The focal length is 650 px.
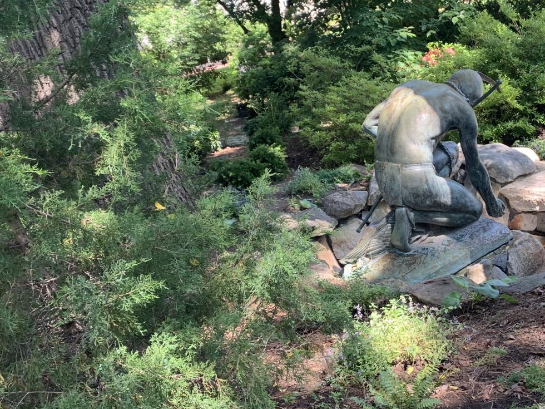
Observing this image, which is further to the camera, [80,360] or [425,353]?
[425,353]

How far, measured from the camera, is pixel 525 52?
9.43 meters

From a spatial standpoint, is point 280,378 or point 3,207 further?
point 280,378

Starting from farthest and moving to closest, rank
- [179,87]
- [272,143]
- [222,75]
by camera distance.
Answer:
1. [222,75]
2. [272,143]
3. [179,87]

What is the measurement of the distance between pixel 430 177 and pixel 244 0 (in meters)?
10.6

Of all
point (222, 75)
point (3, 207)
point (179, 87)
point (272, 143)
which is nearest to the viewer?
point (3, 207)

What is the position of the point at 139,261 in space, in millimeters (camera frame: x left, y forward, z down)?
(523, 2719, 231)

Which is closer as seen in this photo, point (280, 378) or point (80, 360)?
point (80, 360)

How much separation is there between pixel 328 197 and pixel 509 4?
7.93m

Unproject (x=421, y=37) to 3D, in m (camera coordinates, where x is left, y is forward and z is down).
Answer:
(-2.97, 12.74, -3.34)

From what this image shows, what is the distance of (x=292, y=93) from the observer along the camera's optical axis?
12.1 meters

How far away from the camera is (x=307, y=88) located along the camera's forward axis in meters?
10.1

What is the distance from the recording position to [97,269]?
9.27 feet

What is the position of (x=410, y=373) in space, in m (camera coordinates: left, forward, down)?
(-0.80, 3.66, 0.97)

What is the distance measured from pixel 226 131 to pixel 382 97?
16.2ft

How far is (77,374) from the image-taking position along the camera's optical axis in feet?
9.12

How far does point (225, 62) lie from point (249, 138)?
7.57 meters

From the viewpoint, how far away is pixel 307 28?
13121mm

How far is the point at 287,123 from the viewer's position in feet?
37.5

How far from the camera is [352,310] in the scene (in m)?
4.80

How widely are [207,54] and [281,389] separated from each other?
43.3 feet

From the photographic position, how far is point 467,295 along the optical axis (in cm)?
476

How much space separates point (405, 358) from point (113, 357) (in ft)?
5.86
